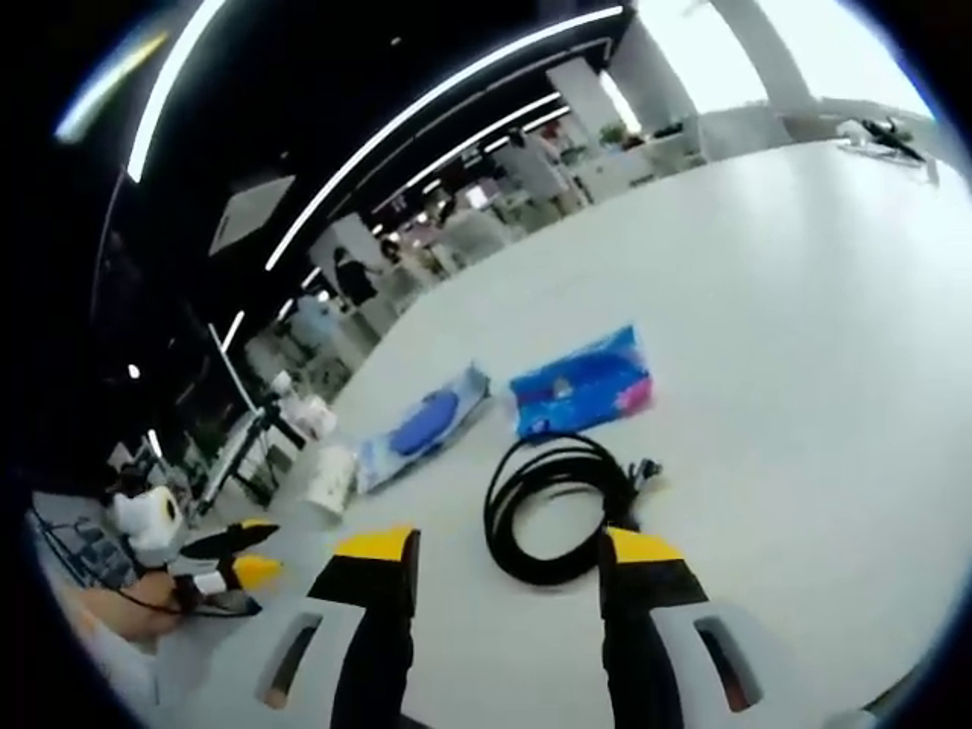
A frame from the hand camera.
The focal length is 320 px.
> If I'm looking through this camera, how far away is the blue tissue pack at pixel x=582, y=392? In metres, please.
0.282 metres
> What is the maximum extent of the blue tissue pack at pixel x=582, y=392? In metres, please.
0.129 metres
